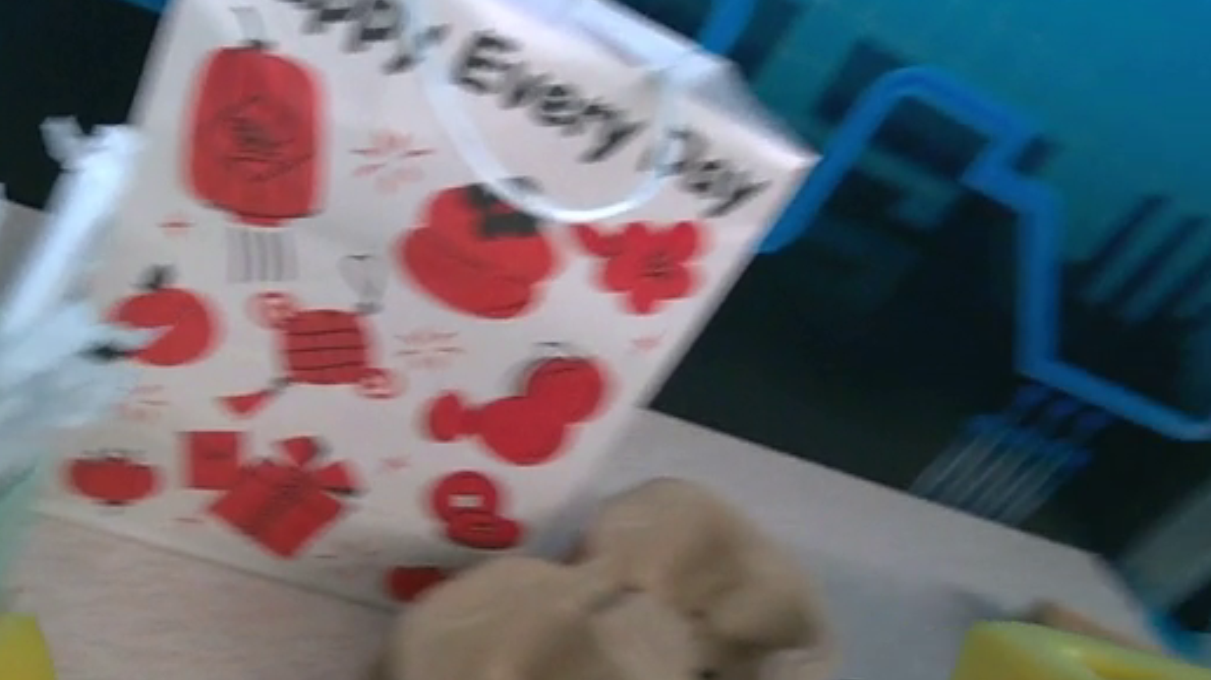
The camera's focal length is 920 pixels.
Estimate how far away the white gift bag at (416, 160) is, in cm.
31.2
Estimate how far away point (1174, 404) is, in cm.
74.7
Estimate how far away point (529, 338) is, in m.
0.34
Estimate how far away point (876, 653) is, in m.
0.57
